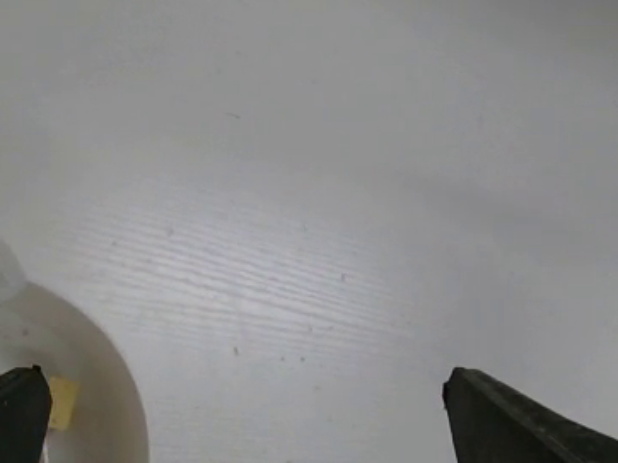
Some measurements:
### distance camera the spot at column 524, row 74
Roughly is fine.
0.56 m

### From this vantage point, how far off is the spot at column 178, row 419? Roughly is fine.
0.36 m

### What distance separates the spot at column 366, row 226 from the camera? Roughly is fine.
0.45 m

